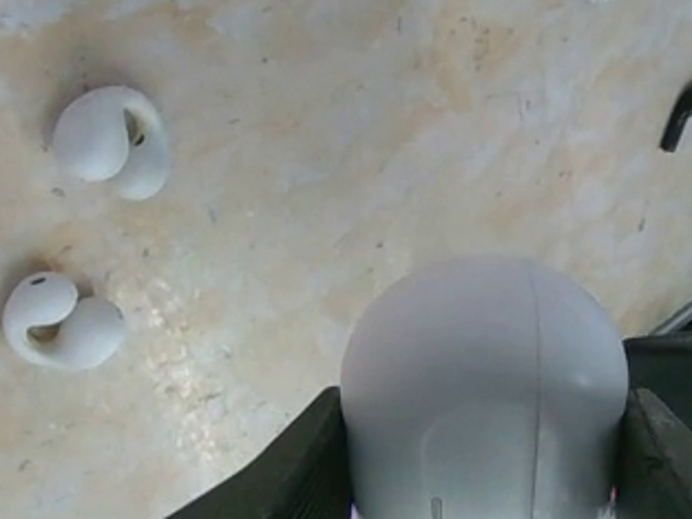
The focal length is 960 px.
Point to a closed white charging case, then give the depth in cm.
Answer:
(485, 433), 12.2 cm

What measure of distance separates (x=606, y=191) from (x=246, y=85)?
18.6 centimetres

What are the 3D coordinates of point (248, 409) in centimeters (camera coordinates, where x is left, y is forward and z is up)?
(2.9, 30.3, -4.7)

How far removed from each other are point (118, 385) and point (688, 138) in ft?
0.850

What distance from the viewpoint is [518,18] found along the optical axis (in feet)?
0.952

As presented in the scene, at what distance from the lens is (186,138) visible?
0.238m

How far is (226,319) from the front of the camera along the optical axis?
0.911 ft

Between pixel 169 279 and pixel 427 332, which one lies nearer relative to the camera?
pixel 427 332

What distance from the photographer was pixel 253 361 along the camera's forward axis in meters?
0.294

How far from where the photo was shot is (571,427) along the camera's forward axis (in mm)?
123

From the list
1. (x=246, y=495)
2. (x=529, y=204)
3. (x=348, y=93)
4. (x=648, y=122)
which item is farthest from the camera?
(x=648, y=122)

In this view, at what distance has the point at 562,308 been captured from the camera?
0.126m

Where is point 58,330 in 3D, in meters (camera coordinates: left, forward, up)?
(0.067, 0.238, -0.017)

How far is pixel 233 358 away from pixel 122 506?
0.054 meters

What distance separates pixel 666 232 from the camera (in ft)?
1.409

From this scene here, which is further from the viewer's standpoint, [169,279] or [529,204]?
[529,204]

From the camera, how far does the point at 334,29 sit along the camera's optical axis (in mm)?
248
